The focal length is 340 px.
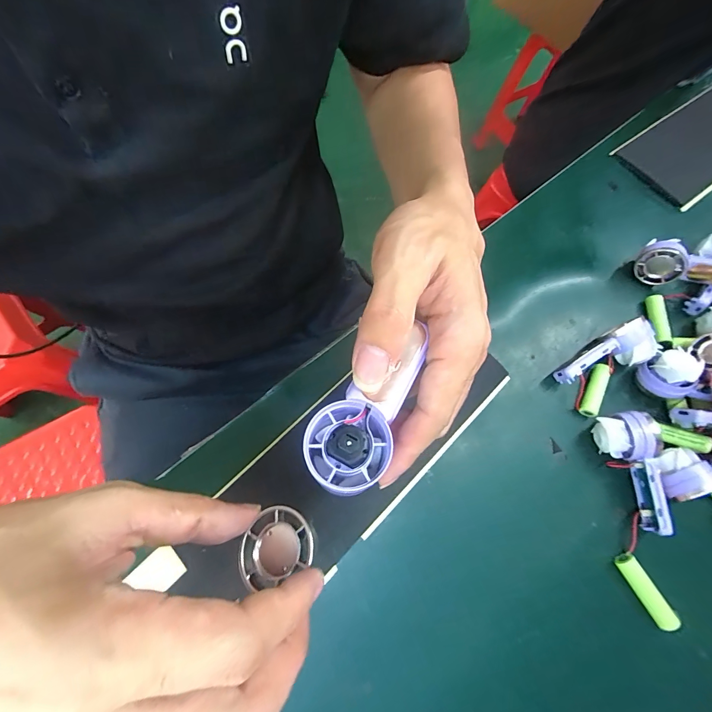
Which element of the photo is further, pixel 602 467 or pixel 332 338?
pixel 332 338

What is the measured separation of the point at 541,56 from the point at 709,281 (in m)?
1.374

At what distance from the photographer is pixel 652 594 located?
25.9cm

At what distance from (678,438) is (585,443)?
0.073 m

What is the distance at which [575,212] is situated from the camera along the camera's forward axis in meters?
0.412

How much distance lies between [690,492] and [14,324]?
96.4 cm

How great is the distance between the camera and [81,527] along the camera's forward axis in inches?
4.78

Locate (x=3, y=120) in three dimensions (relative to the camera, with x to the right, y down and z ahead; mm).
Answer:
(-171, -114, 167)

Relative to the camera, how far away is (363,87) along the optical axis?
1.128ft

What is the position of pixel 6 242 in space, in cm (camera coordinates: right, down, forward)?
(-23.5, -7.6, 23.2)

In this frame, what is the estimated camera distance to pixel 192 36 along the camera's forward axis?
18.2cm

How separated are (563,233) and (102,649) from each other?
477 millimetres

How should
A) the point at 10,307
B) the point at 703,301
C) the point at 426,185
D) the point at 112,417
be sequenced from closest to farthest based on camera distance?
the point at 426,185, the point at 703,301, the point at 112,417, the point at 10,307

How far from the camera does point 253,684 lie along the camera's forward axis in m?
0.116

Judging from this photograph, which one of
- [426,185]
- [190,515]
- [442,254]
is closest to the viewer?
[190,515]

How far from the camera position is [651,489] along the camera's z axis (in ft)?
0.903

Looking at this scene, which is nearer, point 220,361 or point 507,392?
point 507,392

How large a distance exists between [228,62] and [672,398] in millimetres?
428

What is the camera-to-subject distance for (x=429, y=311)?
0.585 feet

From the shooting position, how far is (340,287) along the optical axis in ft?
1.633

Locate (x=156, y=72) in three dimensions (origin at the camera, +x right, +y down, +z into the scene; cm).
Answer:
(-10.8, -15.3, 18.6)

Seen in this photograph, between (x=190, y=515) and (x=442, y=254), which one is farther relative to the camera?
(x=442, y=254)

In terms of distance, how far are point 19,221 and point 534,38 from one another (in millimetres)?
1668
